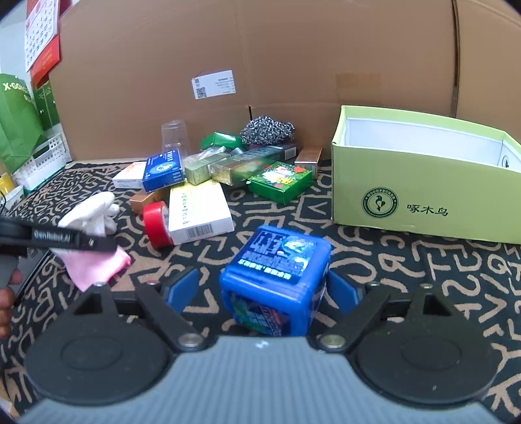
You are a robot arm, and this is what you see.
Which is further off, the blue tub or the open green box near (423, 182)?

The open green box.

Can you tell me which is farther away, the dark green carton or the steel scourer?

The steel scourer.

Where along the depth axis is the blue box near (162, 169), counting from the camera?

298 mm.

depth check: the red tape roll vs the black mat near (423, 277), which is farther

The red tape roll.

